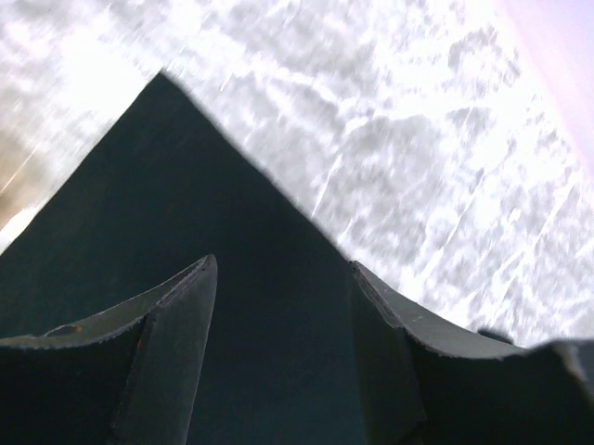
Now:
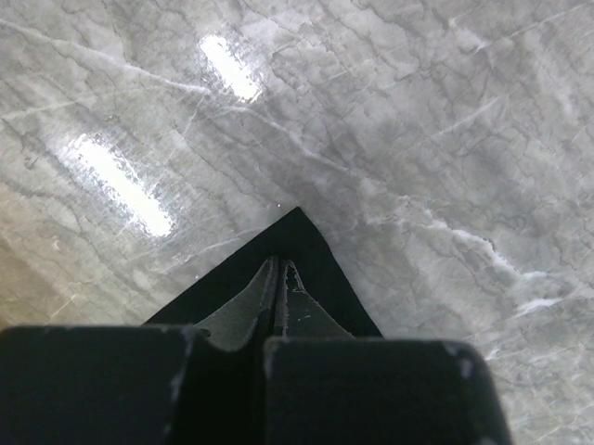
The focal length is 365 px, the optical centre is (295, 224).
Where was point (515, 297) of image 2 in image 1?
[341, 119]
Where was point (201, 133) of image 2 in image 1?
[117, 18]
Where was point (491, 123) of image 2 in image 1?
[299, 5]
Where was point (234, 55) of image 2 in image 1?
out of view
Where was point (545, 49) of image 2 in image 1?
out of view
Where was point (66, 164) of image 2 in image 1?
[19, 43]
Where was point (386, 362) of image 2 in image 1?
on the gripper
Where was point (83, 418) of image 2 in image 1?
on the gripper
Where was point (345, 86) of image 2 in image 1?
out of view
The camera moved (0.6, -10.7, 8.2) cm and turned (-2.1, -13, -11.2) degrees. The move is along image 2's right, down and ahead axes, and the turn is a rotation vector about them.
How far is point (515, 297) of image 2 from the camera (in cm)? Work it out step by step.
Same point in image 1: (341, 119)
Lens distortion: small
With the camera's turn undone = (341, 119) rotated by (2.1, 13, 11.2) degrees = (453, 117)
Disparity in y = 117 - 297 = -180 px
Pixels from centre = 117 - 224 = -107 px
Depth = (focal length * move down - pixels from centre * move ahead) / disparity = (365 * (-10.7) - (-107) * 8.2) / (-180) = (-3905.5 - (-877.4)) / (-180) = -3028.1 / (-180) = 16.8 cm
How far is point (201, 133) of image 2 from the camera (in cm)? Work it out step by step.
Same point in image 1: (117, 18)
Lens distortion: small
With the camera's turn undone = (117, 18) rotated by (2.1, 13, 11.2) degrees = (249, -7)
Disparity in y = -7 - 133 = -140 px
Pixels from centre = -7 - 224 = -231 px
Depth = (focal length * move down - pixels from centre * move ahead) / disparity = (365 * (-10.7) - (-231) * 8.2) / (-140) = (-3905.5 - (-1894.2)) / (-140) = -2011.3 / (-140) = 14.4 cm
